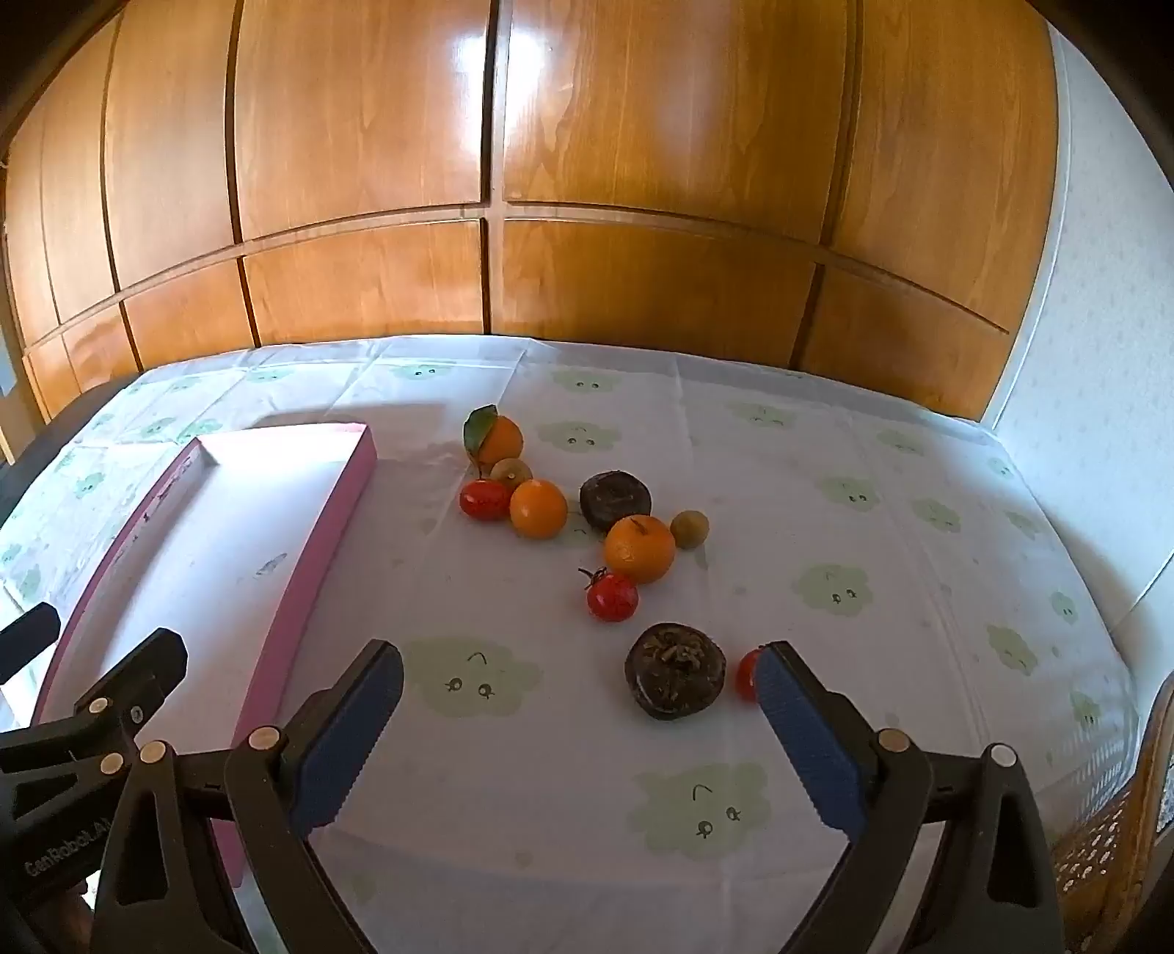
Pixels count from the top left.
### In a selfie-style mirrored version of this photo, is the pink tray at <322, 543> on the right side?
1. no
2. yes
2. yes

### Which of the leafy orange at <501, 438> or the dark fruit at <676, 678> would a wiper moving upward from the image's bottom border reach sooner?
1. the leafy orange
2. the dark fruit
2. the dark fruit

